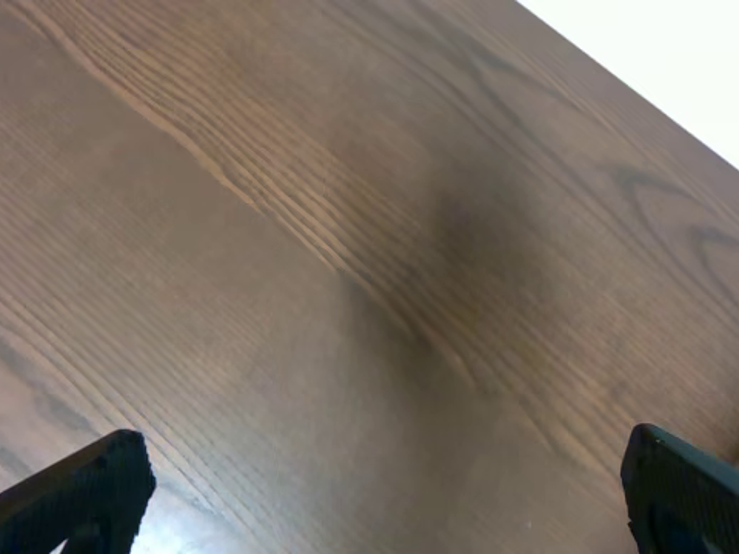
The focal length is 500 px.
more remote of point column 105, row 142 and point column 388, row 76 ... Point column 388, row 76.
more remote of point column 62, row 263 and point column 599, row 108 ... Point column 599, row 108.
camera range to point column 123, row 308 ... 14 inches.
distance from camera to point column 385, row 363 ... 15 inches.
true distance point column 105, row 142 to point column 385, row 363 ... 11 inches.
